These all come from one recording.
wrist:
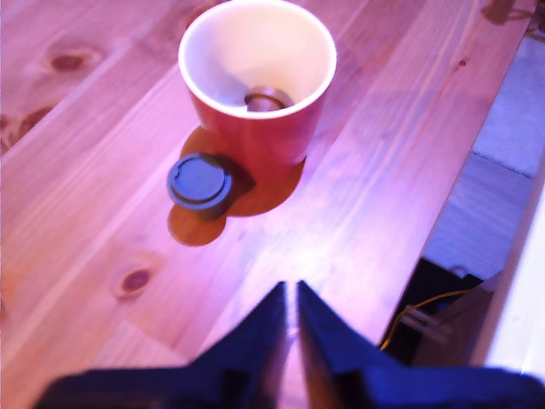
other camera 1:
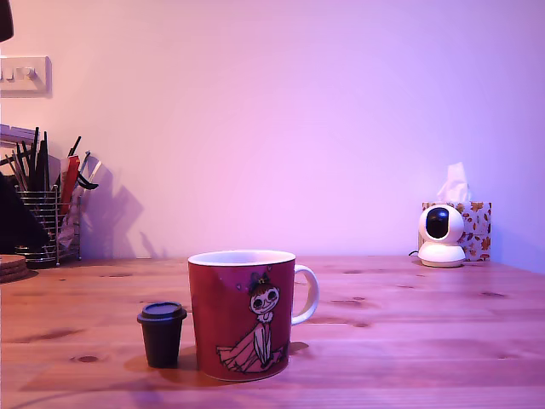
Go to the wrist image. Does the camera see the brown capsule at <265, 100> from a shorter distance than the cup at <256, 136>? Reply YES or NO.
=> NO
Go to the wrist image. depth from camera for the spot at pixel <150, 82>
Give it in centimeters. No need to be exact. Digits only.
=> 29
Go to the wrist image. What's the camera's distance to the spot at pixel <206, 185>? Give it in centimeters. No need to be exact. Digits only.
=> 22
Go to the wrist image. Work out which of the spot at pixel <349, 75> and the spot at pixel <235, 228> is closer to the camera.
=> spot at pixel <235, 228>
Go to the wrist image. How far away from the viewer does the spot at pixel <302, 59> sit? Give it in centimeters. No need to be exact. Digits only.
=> 23
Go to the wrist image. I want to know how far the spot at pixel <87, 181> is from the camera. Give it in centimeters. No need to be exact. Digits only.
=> 26
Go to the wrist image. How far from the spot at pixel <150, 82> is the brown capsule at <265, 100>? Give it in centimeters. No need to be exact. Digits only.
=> 10
